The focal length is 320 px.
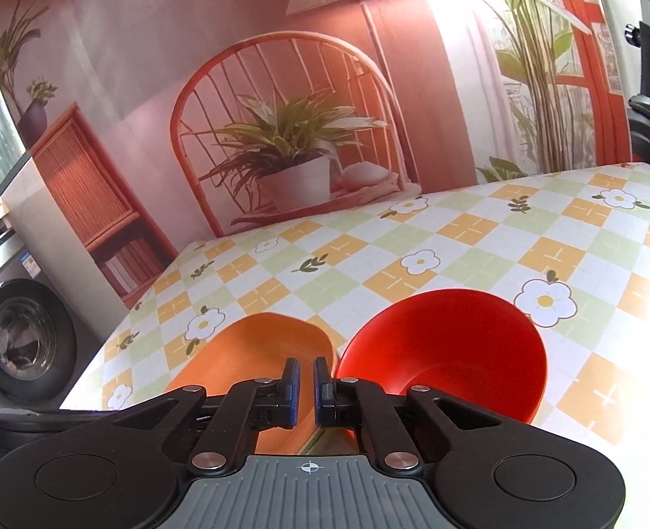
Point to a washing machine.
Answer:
(19, 341)

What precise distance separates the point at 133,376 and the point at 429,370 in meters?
0.34

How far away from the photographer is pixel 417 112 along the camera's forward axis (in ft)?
1.67

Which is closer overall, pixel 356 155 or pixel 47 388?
pixel 356 155

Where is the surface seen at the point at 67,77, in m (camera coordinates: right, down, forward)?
(-0.503, -0.392, 0.420)

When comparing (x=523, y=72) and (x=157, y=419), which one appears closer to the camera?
(x=157, y=419)

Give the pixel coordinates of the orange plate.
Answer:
(251,354)

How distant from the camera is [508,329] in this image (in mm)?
171

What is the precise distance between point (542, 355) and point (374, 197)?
1.628ft

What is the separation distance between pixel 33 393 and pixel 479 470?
1.41 meters

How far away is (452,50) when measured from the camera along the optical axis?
0.43m

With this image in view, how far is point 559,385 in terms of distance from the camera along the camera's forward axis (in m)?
0.17

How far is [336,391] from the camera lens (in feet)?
0.33

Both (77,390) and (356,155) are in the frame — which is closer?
(77,390)

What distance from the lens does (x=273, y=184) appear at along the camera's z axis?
24.01 inches

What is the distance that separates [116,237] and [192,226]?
199 millimetres

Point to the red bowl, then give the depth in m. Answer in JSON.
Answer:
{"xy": [448, 346], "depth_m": 0.205}

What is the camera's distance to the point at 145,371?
338mm

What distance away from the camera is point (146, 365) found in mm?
346

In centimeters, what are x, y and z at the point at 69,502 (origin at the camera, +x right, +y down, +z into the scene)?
(-4.3, 3.9, 3.1)
